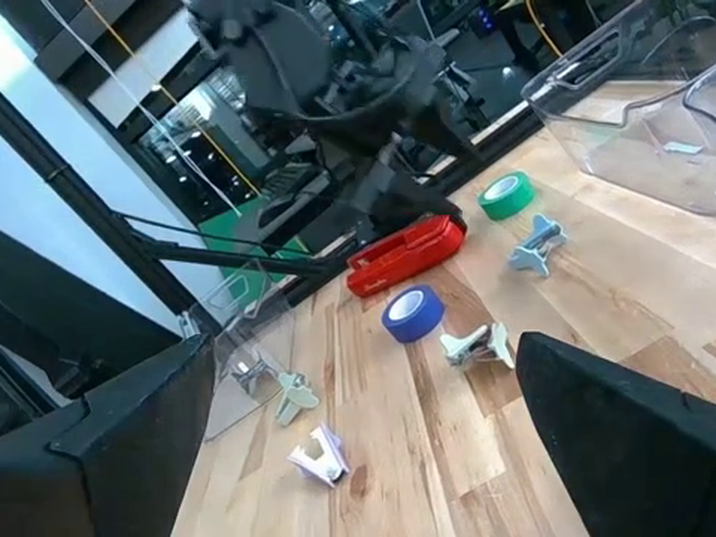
> Does the green tape measure less than 4 inches from side to side?
(A) No
(B) Yes
(B) Yes
